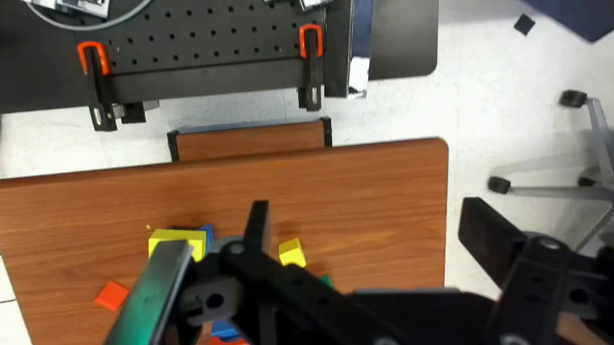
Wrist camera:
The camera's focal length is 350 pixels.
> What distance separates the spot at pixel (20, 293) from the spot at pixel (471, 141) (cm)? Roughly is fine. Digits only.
139
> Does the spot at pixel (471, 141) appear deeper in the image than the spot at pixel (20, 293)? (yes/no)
yes
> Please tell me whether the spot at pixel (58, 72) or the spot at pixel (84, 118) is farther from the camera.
spot at pixel (84, 118)
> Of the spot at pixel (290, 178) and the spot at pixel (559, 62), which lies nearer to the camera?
spot at pixel (290, 178)
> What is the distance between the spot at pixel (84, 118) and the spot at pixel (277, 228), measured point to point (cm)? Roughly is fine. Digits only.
103
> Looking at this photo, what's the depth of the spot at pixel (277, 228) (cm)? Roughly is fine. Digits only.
48
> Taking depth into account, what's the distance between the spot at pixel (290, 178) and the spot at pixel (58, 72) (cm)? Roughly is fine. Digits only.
32
